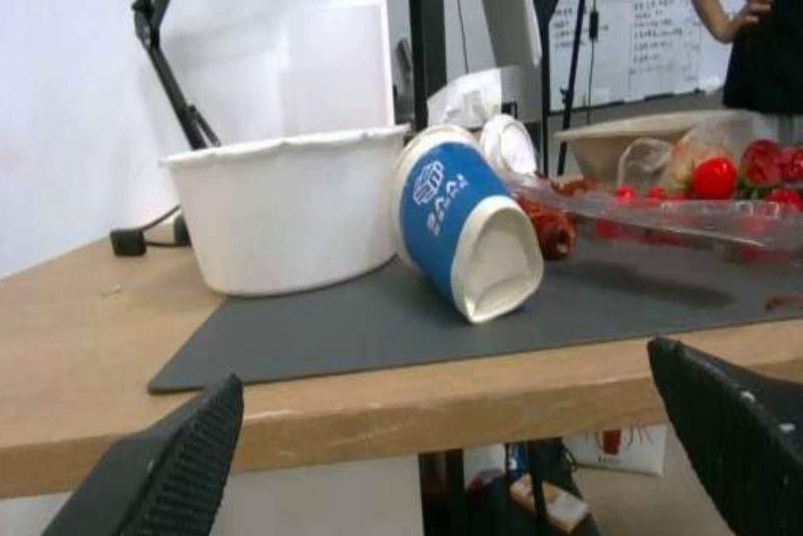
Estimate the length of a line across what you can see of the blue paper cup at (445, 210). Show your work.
Real size ≈ 12.2 cm
Edges: (404, 150), (513, 309)
Apparent size = √((513 − 404)² + (309 − 150)²) = 193 px
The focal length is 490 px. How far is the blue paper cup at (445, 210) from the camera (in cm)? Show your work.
Distance from the camera = focal length × real size ÷ apparent size = 490 × 12.2 ÷ 193 = 31.0 cm
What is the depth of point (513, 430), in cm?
23.0
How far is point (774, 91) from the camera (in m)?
1.360
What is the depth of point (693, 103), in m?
2.533
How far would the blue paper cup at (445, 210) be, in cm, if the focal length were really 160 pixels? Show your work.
Distance from the camera = focal length × real size ÷ apparent size = 160 × 12.2 ÷ 193 = 10.1 cm
